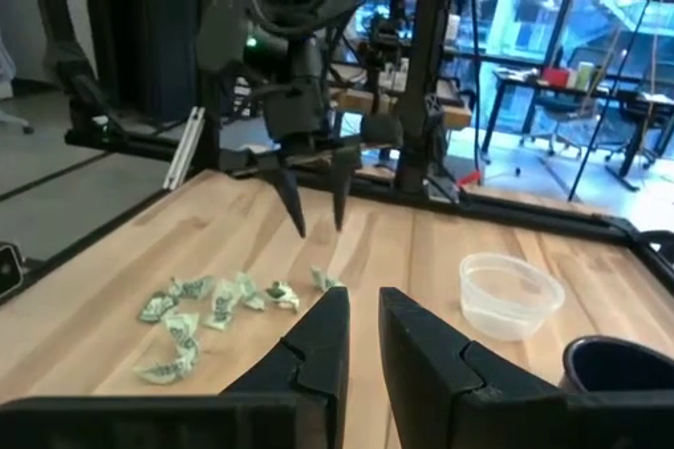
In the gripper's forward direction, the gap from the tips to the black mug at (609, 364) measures 16 centimetres.
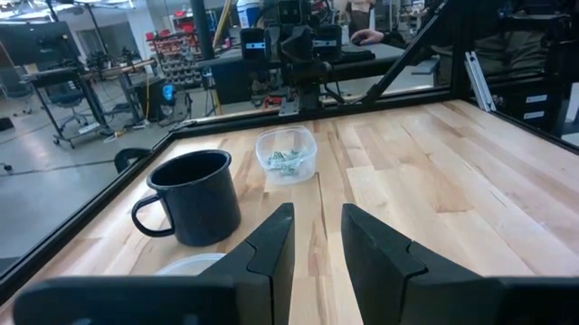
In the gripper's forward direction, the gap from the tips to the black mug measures 15 centimetres.
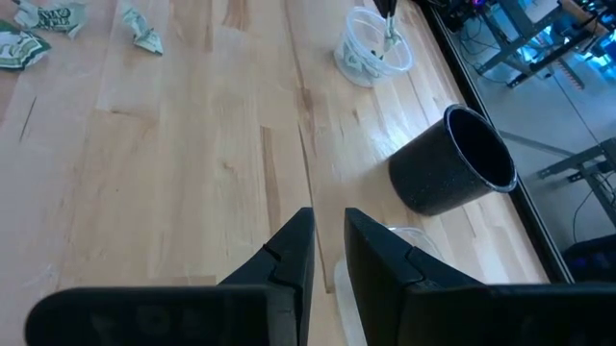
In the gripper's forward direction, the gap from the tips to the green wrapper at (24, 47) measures 13 centimetres.
